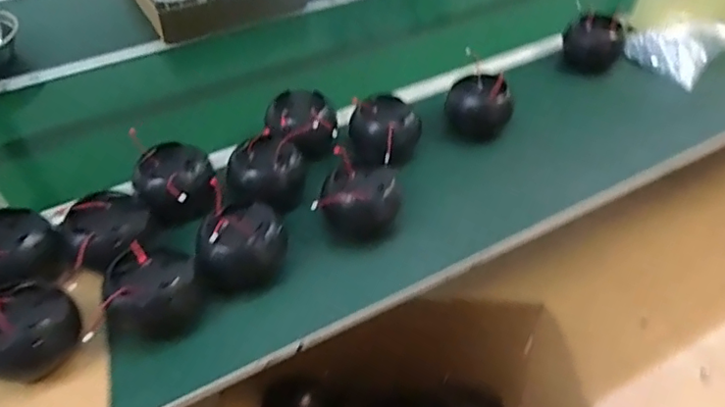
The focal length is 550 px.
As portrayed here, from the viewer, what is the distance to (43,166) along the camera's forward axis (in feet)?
3.880

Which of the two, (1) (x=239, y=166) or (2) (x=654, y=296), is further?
(2) (x=654, y=296)

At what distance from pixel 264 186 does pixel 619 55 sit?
0.854 metres

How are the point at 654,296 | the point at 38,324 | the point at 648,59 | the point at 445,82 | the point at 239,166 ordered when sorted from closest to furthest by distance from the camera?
1. the point at 38,324
2. the point at 239,166
3. the point at 445,82
4. the point at 648,59
5. the point at 654,296

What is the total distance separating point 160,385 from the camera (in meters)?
0.763

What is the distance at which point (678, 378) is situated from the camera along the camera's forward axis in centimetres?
150.4

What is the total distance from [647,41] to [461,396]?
889mm

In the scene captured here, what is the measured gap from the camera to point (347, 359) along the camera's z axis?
3.962ft

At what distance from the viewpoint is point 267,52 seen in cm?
135.9

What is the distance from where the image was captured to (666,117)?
1.212 meters

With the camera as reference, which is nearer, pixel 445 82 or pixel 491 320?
pixel 445 82

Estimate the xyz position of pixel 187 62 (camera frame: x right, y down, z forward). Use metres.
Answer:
(-0.411, -0.333, 1.306)

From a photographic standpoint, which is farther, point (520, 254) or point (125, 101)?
point (520, 254)

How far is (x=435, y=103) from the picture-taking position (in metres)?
1.071

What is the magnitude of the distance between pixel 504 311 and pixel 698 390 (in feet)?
2.203

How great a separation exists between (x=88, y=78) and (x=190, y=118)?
0.230 meters

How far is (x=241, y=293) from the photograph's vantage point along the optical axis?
832 mm

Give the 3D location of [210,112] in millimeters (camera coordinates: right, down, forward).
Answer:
(-368, -221, 1342)

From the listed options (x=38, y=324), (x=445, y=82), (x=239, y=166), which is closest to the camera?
(x=38, y=324)

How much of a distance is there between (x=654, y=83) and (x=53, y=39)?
1.407m

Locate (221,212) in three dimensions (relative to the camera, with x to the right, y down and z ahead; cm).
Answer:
(-20.9, 1.3, 82.1)

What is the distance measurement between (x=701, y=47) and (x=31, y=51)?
150.2 centimetres

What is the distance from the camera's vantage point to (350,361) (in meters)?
1.210
